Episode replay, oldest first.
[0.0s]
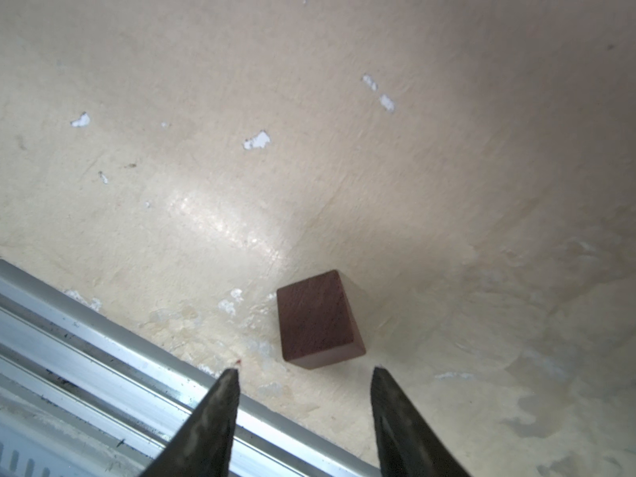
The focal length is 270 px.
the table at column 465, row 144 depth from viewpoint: 0.102 m
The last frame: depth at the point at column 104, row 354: 0.146 m
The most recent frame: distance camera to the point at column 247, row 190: 0.113 m
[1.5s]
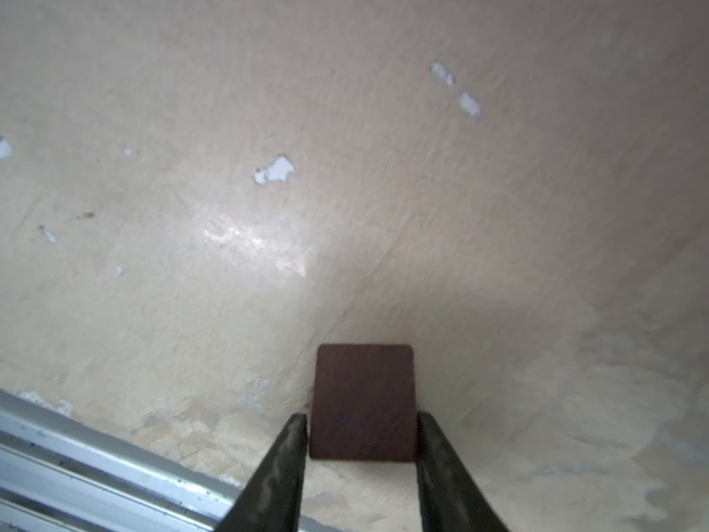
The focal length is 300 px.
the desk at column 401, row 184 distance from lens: 0.080 m
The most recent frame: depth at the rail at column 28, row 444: 0.127 m
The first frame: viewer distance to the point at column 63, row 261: 0.130 m
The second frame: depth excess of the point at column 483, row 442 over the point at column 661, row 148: 0.029 m
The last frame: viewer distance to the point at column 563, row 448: 0.098 m
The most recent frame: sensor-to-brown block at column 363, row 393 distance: 0.090 m
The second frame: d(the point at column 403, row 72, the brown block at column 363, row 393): 0.081 m
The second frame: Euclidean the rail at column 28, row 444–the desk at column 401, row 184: 0.175 m
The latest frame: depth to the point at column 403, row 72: 0.072 m
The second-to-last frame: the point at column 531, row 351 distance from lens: 0.117 m
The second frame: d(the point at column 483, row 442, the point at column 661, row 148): 0.092 m
